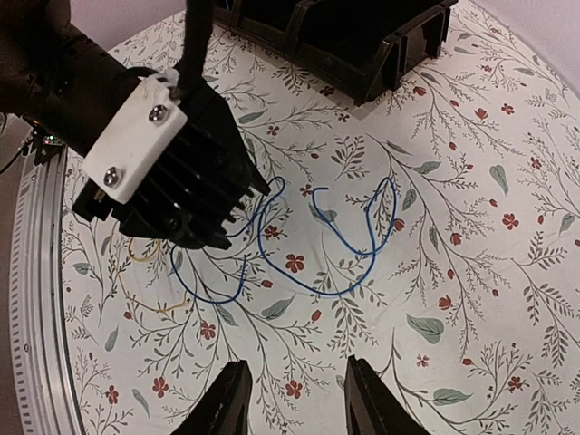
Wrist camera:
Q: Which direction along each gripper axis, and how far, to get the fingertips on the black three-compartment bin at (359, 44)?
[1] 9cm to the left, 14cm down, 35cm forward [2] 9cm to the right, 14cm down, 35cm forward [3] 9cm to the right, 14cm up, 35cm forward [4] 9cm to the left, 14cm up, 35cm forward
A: 3
